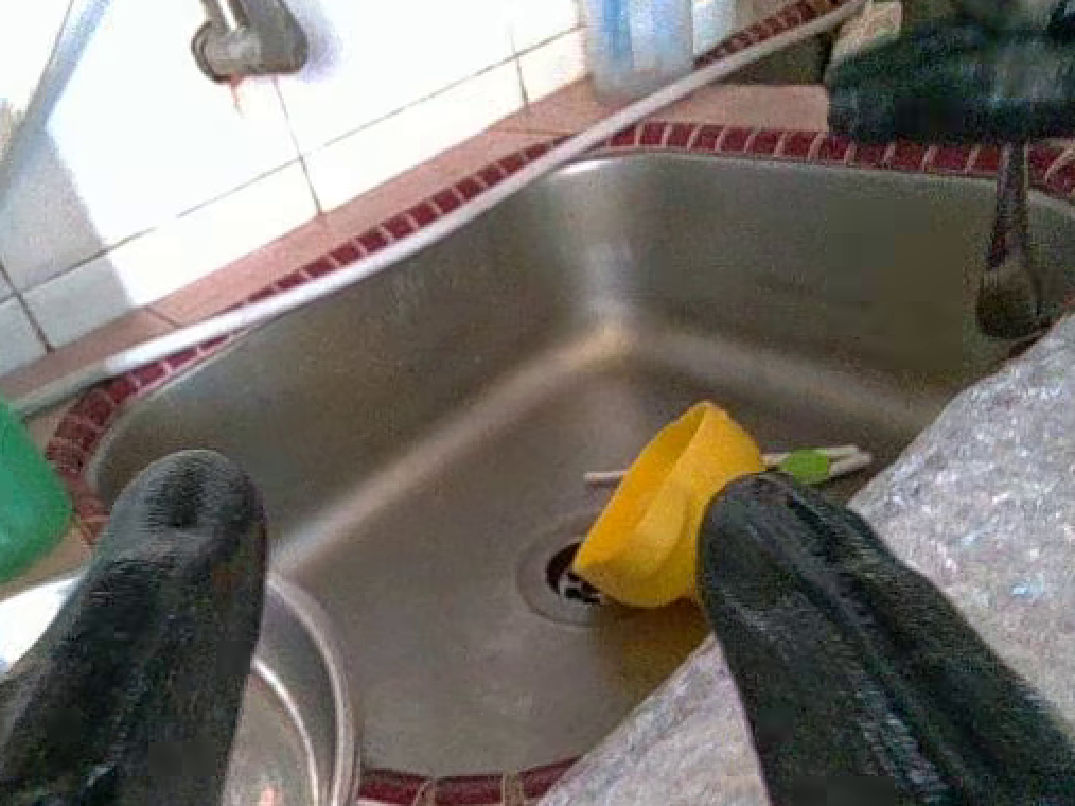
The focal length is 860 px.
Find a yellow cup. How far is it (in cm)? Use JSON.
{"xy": [639, 554], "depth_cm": 39.2}
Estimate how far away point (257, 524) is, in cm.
9.6
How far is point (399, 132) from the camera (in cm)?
57.8
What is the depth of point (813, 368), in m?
0.515
